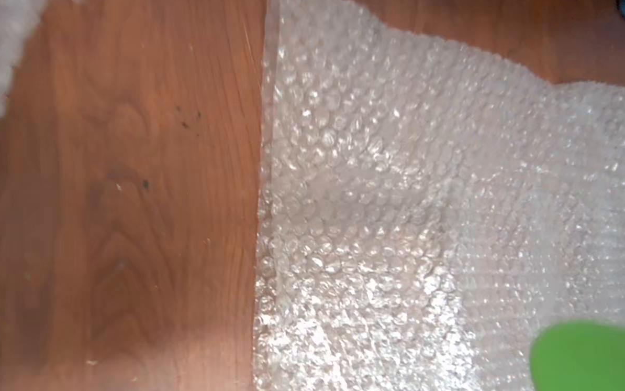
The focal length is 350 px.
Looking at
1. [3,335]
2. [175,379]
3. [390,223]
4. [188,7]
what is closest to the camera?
[3,335]

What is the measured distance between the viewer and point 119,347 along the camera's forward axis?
0.435 ft

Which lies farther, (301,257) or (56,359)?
(301,257)

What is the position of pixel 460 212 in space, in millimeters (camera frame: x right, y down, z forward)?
(88, 12, 233)

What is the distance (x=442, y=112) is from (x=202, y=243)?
163 millimetres

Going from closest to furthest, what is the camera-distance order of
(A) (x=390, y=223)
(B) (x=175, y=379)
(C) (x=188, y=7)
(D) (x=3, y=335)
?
1. (D) (x=3, y=335)
2. (B) (x=175, y=379)
3. (C) (x=188, y=7)
4. (A) (x=390, y=223)

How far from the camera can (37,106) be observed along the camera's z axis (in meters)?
0.130

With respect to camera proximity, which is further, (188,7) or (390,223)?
(390,223)

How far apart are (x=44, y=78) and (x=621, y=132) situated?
0.391m

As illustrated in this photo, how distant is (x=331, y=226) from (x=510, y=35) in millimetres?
186

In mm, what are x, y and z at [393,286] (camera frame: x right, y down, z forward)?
(44, 49, 204)

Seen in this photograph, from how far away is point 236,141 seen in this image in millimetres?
171

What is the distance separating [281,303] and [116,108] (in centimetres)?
11.3

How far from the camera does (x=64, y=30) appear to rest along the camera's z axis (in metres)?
0.140

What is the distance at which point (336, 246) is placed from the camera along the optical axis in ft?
0.624

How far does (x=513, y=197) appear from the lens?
0.258m

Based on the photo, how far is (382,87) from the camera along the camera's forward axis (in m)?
0.216

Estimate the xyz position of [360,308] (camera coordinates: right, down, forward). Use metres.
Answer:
(0.025, 0.058, 0.192)

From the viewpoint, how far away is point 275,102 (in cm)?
18.3

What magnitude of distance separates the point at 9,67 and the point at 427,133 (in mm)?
211

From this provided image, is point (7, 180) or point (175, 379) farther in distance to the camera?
point (175, 379)

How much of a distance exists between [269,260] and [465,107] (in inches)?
6.18

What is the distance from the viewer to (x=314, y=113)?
193mm
